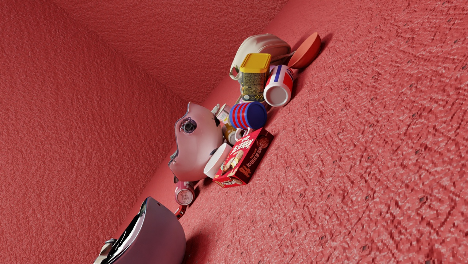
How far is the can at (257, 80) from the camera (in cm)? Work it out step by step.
Endpoints: (256, 53), (249, 101)
Real size ≈ 14.0 cm
Size in the image = √((256 − 249)² + (101 − 53)²) = 49 px
Focal length ≈ 340 px
Distance = focal length × real size / size in the image = 340 × 14.0 / 49 = 97.1 cm
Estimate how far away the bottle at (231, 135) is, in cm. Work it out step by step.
Endpoints: (222, 128), (242, 136)
Real size ≈ 6.9 cm
Size in the image = √((242 − 222)² + (136 − 128)²) = 22 px
Distance = focal length × real size / size in the image = 340 × 6.9 / 22 = 106.6 cm
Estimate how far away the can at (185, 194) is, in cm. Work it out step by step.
Endpoints: (184, 181), (184, 205)
Real size ≈ 8.0 cm
Size in the image = 205 − 181 = 24 px
Distance = focal length × real size / size in the image = 340 × 8.0 / 24 = 113.3 cm
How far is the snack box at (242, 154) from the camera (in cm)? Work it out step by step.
Endpoints: (262, 127), (225, 187)
Real size ≈ 17.3 cm
Size in the image = √((262 − 225)² + (187 − 127)²) = 70 px
Distance = focal length × real size / size in the image = 340 × 17.3 / 70 = 84.0 cm
